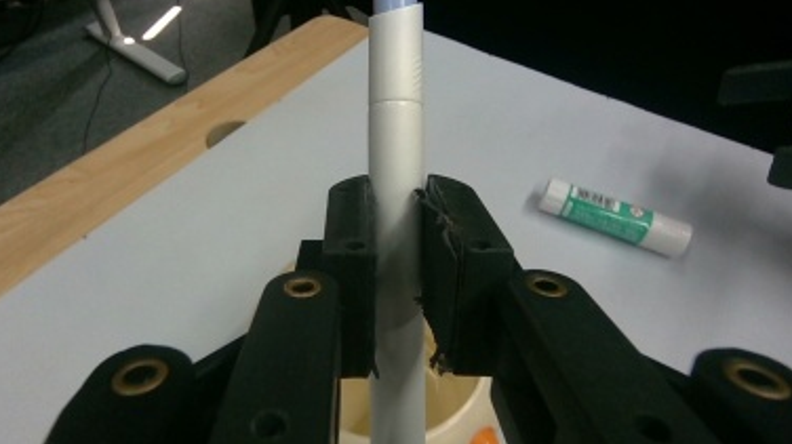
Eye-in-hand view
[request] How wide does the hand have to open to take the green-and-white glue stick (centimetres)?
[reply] Just about 2.3 cm.
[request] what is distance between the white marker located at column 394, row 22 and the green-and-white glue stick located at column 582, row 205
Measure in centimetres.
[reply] Estimated: 27.6 cm.
